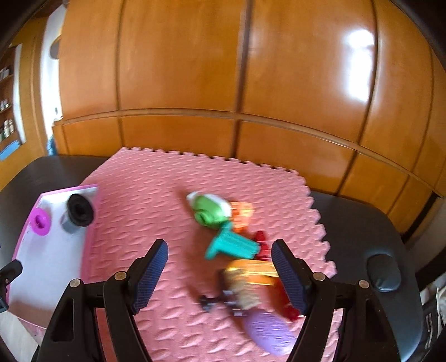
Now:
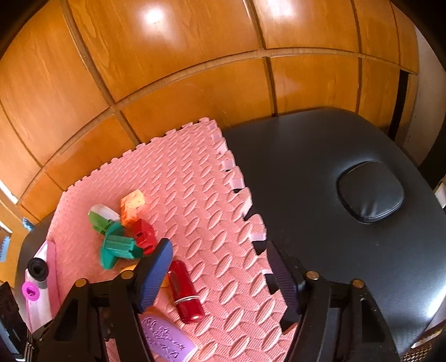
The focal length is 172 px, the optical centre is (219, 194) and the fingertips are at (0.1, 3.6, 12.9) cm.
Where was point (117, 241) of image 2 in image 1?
[241, 240]
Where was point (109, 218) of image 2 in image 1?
[227, 215]
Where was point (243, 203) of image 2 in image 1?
[325, 250]
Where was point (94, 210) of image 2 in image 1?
[213, 199]
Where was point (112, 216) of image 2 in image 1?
[230, 213]
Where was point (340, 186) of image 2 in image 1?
[368, 263]
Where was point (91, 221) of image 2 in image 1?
[198, 204]
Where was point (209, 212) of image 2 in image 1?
[304, 248]
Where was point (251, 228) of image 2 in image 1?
[328, 268]
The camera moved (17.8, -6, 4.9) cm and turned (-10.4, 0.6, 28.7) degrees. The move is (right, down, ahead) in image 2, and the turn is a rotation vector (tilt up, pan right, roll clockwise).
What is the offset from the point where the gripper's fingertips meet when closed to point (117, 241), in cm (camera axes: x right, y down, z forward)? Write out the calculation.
Match in image 1: (241, 240)
Lens distortion: too large to triangulate
Estimated depth ≈ 19.1 cm
Right of the camera ≈ -13.4 cm
Down from the camera ≈ 6.2 cm
Offset = (right, down, depth) − fingertips = (-13.4, 6.2, 19.1) − (0.1, 3.6, 12.9) = (-13.5, 2.6, 6.2) cm
Between the fingers? no
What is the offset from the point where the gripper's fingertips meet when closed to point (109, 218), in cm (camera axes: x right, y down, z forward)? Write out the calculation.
Match in image 1: (227, 215)
Lens distortion: too large to triangulate
Estimated depth ≈ 21.8 cm
Right of the camera ≈ -16.6 cm
Down from the camera ≈ 3.7 cm
Offset = (right, down, depth) − fingertips = (-16.6, 3.7, 21.8) − (0.1, 3.6, 12.9) = (-16.7, 0.1, 8.9) cm
Between the fingers? no
